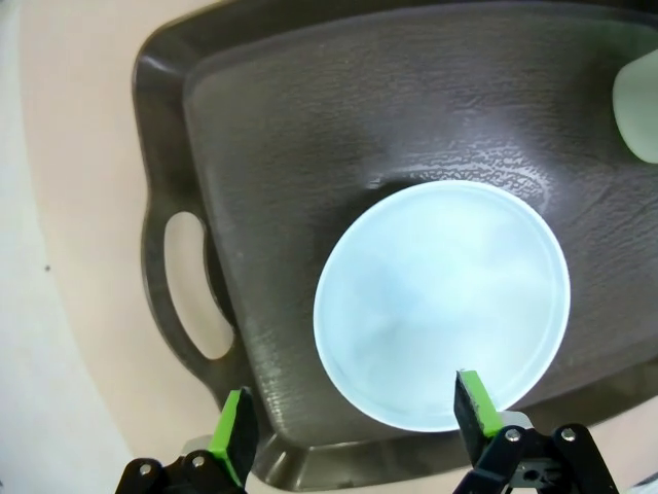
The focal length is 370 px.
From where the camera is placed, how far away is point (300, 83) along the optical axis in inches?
7.24

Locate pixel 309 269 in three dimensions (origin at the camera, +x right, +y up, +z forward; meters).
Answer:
(-0.007, -0.008, 0.206)

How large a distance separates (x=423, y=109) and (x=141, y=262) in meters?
0.181

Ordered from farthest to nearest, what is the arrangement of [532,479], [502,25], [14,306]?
[14,306], [502,25], [532,479]

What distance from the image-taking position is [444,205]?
6.83 inches

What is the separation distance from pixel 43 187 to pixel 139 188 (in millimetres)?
75

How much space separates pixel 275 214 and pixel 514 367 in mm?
150

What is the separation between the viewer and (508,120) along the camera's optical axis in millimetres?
189

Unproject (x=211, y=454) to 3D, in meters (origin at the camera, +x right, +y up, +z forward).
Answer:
(-0.031, -0.055, 0.090)

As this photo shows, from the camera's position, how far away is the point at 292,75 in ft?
0.600

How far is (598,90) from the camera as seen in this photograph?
0.184 m

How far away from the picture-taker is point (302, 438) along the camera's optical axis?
22.8 cm

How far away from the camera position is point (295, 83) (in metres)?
0.184

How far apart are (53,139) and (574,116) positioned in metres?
0.328

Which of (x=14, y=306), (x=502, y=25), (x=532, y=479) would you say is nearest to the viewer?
(x=532, y=479)

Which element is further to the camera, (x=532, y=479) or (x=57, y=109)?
(x=57, y=109)

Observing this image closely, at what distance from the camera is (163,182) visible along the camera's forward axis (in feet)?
0.634

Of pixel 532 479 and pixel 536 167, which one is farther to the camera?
pixel 536 167

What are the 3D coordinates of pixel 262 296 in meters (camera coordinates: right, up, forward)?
(-0.034, -0.024, 0.208)

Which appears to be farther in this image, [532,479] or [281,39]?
[281,39]

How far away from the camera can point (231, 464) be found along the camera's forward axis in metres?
0.090

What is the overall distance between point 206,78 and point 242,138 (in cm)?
4.0
